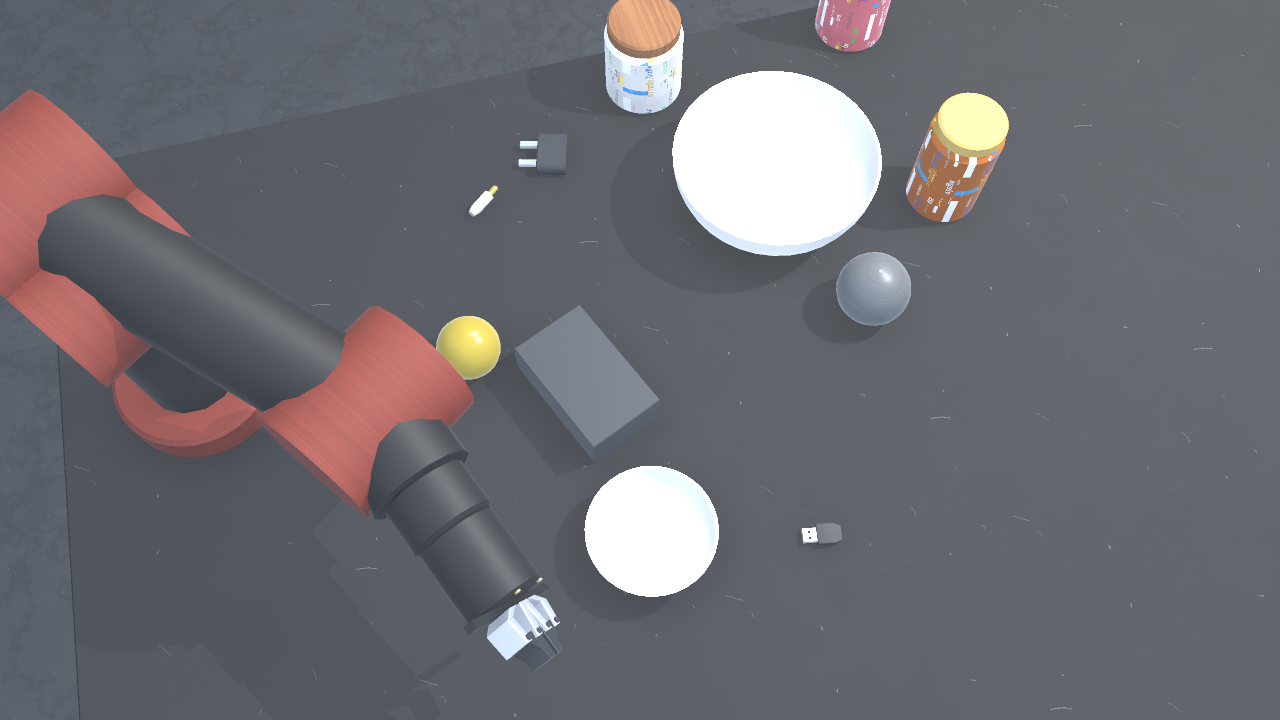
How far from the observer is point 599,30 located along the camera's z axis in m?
2.077

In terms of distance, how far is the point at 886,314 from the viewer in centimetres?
96.9

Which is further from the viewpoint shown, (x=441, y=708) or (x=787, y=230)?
(x=787, y=230)

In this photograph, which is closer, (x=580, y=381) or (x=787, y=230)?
(x=580, y=381)

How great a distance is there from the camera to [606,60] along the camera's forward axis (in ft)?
3.510

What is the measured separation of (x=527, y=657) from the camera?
0.758 metres

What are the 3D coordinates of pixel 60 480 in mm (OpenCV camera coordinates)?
(-906, 188, 1706)

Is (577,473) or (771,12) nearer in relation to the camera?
(577,473)

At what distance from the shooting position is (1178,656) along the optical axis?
0.889 metres

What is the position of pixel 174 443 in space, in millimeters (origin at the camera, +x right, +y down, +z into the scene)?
(-396, 71, 929)

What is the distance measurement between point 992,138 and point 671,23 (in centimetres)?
31.5

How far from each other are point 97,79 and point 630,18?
4.664 ft

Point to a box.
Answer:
[587, 383]

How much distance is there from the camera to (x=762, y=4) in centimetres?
210.4

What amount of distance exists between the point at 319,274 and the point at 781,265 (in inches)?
17.27

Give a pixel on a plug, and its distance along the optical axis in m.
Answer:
[482,201], 1.056 m

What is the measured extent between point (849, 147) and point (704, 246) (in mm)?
169

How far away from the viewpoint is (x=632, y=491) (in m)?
0.932

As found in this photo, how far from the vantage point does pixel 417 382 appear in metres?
0.775
